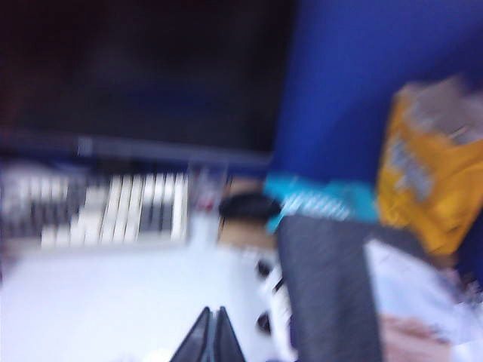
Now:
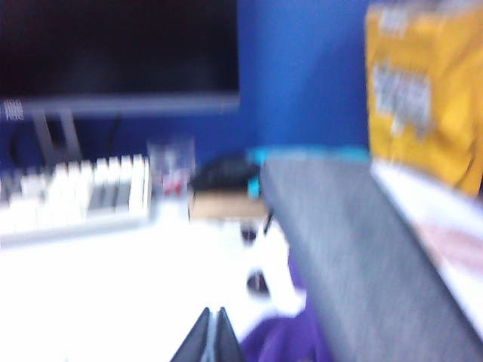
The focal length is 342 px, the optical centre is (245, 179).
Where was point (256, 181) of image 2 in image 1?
[274, 219]
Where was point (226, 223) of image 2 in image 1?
[246, 251]
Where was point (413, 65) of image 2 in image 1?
[424, 158]
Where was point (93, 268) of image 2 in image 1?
[144, 284]
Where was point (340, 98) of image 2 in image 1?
[360, 145]
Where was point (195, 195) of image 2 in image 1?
[224, 222]
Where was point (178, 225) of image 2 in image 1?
[207, 246]
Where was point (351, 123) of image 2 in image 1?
[365, 164]
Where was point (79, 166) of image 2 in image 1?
[132, 180]
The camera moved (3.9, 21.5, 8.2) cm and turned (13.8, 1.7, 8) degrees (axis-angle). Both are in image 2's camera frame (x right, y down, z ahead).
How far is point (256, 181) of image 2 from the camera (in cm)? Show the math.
Same point in image 1: (274, 219)
Lens distortion: small
Without the rotation = (274, 219) rotated by (-13.8, -1.7, -8) degrees = (277, 302)
Disparity in y = 302 - 181 = 121 px
Pixels from centre = 302 - 179 = 123 px
Depth = (focal length · move down - pixels from centre · move ahead) / disparity = (342 · 21.5 - 123 · 8.2) / 121 = (7353 - 1008.6) / 121 = 6344.4 / 121 = 52.4 cm
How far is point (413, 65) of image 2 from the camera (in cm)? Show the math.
Same point in image 1: (424, 158)
Lens distortion: small
Without the rotation = (424, 158) rotated by (-13.8, -1.7, -8) degrees = (413, 216)
Disparity in y = 216 - 65 = 151 px
Pixels from centre = 216 - 179 = 37 px
Depth = (focal length · move down - pixels from centre · move ahead) / disparity = (342 · 21.5 - 37 · 8.2) / 151 = (7353 - 303.4) / 151 = 7049.6 / 151 = 46.7 cm
